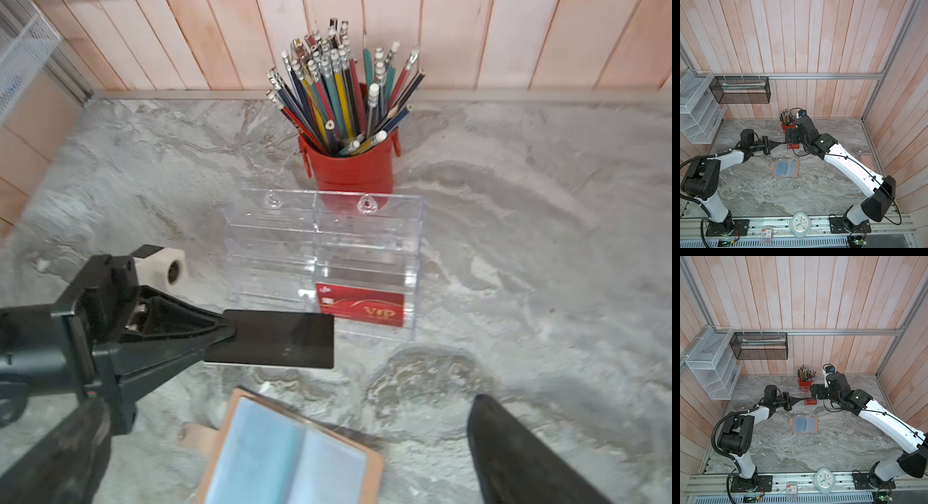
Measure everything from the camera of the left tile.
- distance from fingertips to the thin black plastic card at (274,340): 17 centimetres.
